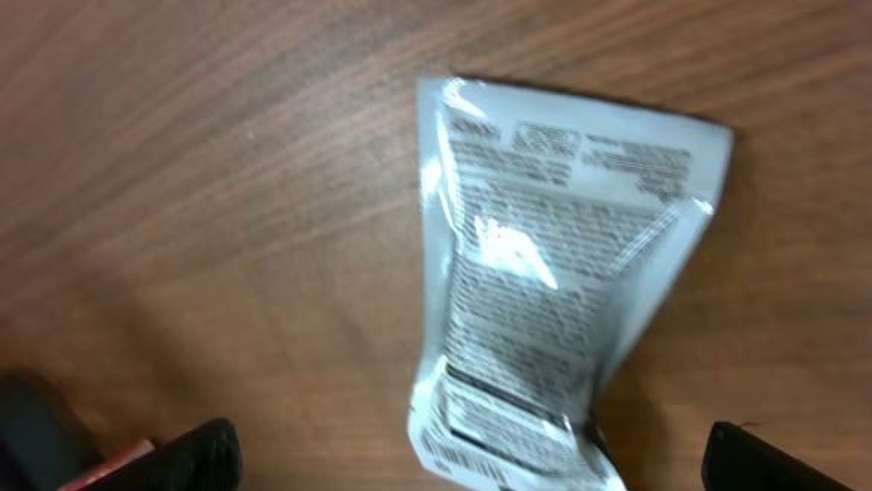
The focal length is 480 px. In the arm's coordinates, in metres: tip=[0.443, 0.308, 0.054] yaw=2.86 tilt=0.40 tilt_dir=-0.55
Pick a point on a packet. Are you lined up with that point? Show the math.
Packet: pixel (551, 283)
Going straight down, the gripper lands at: (529, 348)
Offset right in the picture ~ 0.004 m
Offset up in the picture ~ 0.019 m
Picture right, in the arm's axes = (cos(yaw), sin(yaw)) = (cos(2.86), sin(2.86)) = (-0.961, 0.278)
Picture up, in the arm's axes = (-sin(yaw), cos(yaw)) = (-0.278, -0.961)
Move = offset right * picture right + offset up * picture up = 0.004 * (-0.961, 0.278) + 0.019 * (-0.278, -0.961) = (-0.009, -0.017) m
New position = tip + move = (0.443, 0.308) + (-0.009, -0.017) = (0.434, 0.291) m
Length of the move = sqrt((-0.009)**2 + (-0.017)**2) = 0.019 m
Lined up (within 0.02 m)? 0.019 < 0.02, so yes
